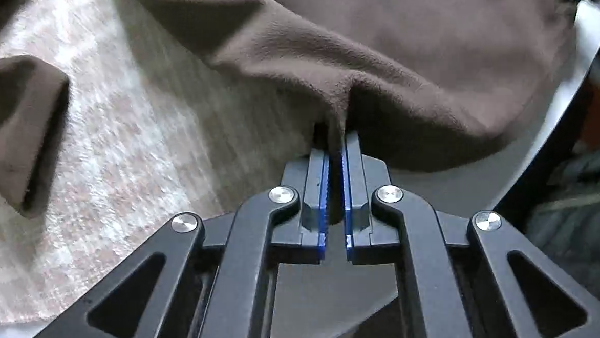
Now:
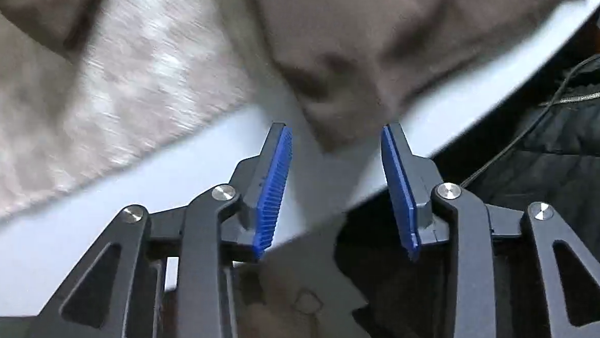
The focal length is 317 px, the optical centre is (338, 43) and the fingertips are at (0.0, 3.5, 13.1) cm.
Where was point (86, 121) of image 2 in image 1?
[54, 268]
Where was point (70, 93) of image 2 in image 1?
[38, 243]
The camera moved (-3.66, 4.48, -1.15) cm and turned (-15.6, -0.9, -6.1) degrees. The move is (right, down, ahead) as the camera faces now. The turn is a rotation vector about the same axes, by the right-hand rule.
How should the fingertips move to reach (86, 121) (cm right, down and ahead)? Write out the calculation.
In image 1: (54, 268)
Lens distortion: too large to triangulate
Depth by eye: about 13.8 cm
Right of the camera: about -14.9 cm
Down from the camera: about 4.6 cm
Offset = (right, down, depth) - fingertips = (-14.9, 4.6, 13.8) - (0.0, 3.5, 13.1) = (-14.9, 1.1, 0.7) cm
Between the fingers? no
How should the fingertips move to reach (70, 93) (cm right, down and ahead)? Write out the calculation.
In image 1: (38, 243)
Lens distortion: too large to triangulate
Depth by eye: about 13.6 cm
Right of the camera: about -15.9 cm
Down from the camera: about 3.0 cm
Offset = (right, down, depth) - fingertips = (-15.9, 3.0, 13.6) - (0.0, 3.5, 13.1) = (-15.9, -0.5, 0.5) cm
Between the fingers? no
